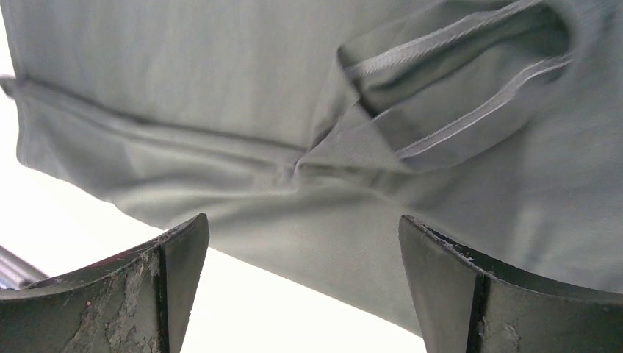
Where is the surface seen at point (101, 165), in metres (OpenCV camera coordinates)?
(-0.213, -0.013, 0.318)

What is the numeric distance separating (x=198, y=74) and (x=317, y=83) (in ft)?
0.314

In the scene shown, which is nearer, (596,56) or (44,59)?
(596,56)

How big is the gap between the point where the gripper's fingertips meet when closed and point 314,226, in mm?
65

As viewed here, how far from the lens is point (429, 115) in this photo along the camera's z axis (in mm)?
160

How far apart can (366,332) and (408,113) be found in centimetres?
14.8

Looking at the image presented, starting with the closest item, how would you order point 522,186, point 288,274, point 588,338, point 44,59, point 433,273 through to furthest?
point 588,338
point 433,273
point 522,186
point 288,274
point 44,59

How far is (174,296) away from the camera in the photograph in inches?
4.33

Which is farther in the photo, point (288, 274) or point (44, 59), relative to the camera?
point (44, 59)

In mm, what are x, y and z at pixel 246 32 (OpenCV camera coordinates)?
(-41, -91, 198)

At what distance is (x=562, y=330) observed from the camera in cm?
5.5

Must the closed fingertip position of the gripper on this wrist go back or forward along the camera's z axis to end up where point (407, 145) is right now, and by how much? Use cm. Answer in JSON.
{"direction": "forward", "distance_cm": 2.0}

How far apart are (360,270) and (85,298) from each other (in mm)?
162

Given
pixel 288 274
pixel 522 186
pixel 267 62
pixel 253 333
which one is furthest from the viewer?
pixel 253 333

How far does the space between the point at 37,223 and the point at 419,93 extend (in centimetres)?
53.0

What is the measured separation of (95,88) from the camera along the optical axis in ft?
0.947

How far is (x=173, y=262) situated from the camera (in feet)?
0.354

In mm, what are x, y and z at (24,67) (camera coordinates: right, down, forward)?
(-310, -120, 339)

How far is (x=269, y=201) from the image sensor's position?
0.225 m

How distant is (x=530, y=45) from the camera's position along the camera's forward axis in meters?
0.134

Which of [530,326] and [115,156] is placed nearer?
[530,326]

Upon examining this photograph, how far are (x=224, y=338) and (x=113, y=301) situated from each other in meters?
0.255

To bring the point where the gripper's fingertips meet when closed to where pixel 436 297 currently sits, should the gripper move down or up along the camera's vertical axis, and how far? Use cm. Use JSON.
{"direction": "down", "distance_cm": 1.9}

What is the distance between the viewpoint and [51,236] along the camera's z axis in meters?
0.426

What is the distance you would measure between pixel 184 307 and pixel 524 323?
109mm

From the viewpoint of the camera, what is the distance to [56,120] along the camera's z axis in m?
0.337

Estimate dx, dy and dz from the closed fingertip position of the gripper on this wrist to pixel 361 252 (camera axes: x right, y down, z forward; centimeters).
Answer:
(3.5, 2.6, 5.2)
